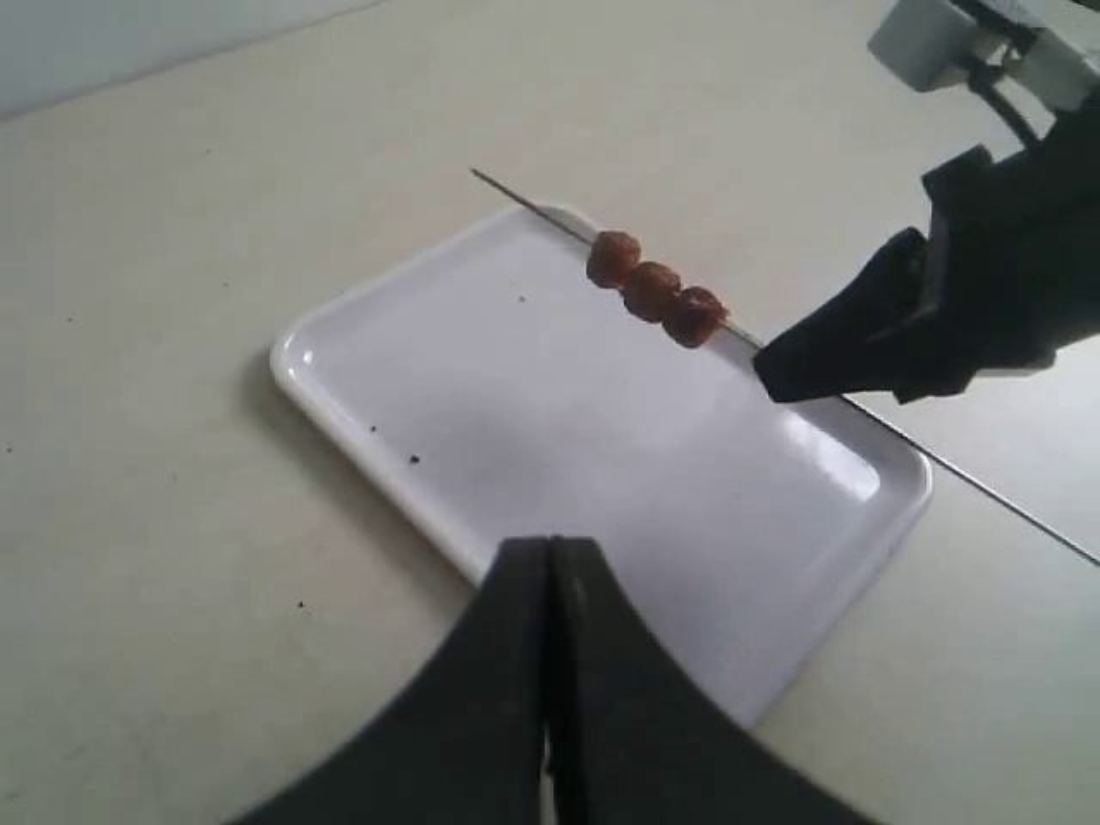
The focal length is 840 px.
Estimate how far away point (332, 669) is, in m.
0.30
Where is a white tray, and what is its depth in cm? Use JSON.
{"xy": [743, 514], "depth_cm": 36.3}
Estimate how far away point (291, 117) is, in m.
0.53
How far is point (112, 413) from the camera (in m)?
0.37
